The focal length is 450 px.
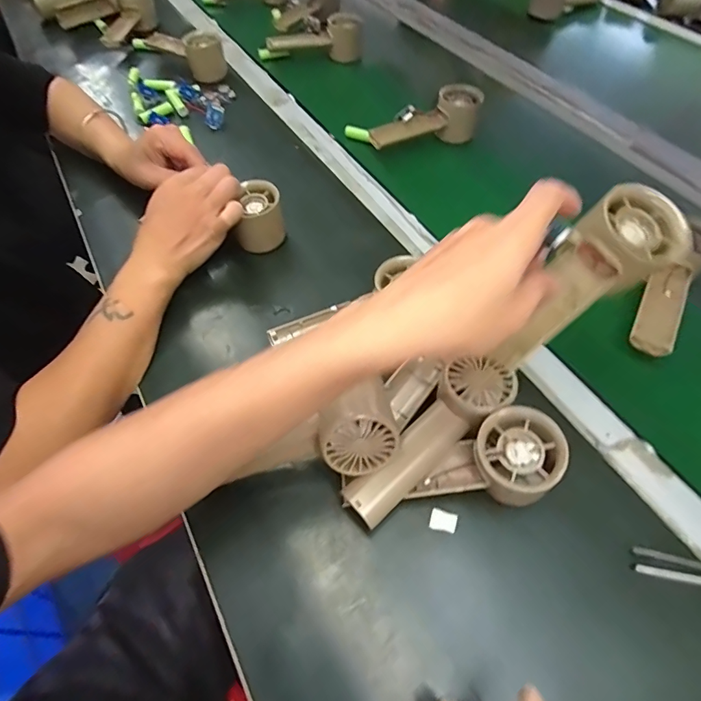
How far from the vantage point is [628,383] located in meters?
0.508

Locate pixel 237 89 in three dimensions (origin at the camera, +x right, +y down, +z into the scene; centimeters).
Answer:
(-17.5, -40.3, 66.6)

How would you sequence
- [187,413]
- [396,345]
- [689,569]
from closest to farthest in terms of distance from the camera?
[396,345] < [187,413] < [689,569]

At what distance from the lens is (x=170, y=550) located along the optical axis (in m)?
0.509

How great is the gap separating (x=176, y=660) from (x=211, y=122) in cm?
64.3

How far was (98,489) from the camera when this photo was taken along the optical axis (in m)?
0.245

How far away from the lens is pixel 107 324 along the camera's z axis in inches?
15.23

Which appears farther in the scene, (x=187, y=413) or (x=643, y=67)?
(x=643, y=67)

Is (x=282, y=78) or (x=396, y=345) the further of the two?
(x=282, y=78)

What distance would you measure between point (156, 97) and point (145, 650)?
70.8 centimetres

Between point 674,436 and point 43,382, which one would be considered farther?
point 674,436

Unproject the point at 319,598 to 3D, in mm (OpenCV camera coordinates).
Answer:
(-21, 166, 314)

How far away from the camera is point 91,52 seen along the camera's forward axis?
75.7 cm

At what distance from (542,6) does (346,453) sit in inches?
38.05

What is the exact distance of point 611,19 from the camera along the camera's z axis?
928 mm

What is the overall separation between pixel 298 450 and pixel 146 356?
0.170 metres

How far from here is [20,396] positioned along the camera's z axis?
34.5cm

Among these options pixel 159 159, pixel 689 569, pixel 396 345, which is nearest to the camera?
pixel 396 345

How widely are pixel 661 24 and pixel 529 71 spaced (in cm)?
37.1

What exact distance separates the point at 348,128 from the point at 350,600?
55.2cm

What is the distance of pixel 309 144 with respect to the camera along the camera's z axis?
593 mm

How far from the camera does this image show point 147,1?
0.773 metres

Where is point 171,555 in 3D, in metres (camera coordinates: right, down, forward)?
(-0.198, 0.224, 0.506)
